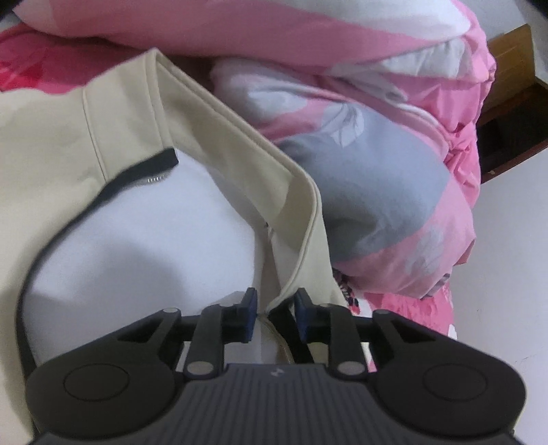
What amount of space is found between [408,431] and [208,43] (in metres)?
0.247

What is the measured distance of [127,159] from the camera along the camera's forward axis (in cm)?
14.9

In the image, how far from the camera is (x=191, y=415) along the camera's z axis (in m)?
0.043

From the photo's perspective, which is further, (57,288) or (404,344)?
(57,288)

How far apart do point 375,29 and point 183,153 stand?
0.617 ft

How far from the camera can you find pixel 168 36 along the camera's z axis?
0.150 metres

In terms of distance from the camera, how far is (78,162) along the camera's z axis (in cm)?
12.4

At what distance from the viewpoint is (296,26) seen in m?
0.142

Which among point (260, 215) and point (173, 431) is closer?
point (173, 431)

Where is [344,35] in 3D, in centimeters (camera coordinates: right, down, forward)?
(5.3, -15.1, 14.5)

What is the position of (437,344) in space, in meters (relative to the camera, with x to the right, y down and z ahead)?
(0.051, 0.034, 0.063)

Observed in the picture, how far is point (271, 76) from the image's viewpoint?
7.47 inches

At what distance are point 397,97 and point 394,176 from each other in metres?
0.112

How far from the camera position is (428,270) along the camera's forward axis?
0.755ft

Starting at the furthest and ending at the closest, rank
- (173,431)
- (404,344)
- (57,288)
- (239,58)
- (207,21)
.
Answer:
(239,58)
(207,21)
(57,288)
(404,344)
(173,431)

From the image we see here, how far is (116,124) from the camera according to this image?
5.39 inches

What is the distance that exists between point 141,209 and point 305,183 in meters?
0.116

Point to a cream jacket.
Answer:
(51, 144)
